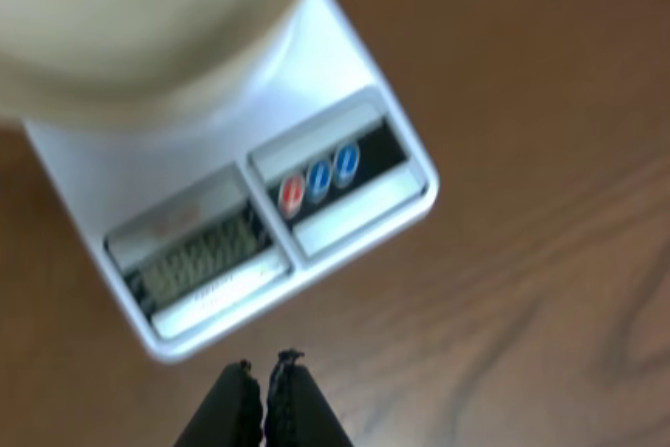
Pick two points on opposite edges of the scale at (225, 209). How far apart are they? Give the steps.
Physical span: about 15.1 cm
Edge pixels: (88, 248), (390, 91)
Span in pixels = sqrt((390 - 88)^2 + (248 - 91)^2) = 340 px
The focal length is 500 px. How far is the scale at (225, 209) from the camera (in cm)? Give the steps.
Distance from the camera = focal length * physical span / span in pixels = 500 * 15.1 / 340 = 22.2 cm
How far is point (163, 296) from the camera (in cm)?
21.9
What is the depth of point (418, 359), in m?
0.233
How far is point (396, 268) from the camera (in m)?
0.238
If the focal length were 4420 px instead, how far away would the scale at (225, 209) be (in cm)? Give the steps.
Distance from the camera = focal length * physical span / span in pixels = 4420 * 15.1 / 340 = 196.3 cm
